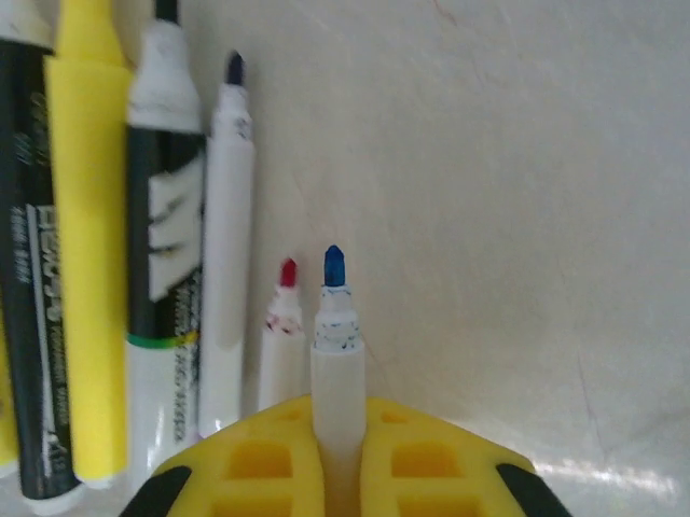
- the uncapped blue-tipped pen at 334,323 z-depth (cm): 6.8
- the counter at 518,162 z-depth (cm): 8.0
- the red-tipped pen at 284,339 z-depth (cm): 9.2
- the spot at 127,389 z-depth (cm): 9.3
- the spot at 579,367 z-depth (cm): 8.8
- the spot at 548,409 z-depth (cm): 9.1
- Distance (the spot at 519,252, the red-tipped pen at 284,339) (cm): 5.2
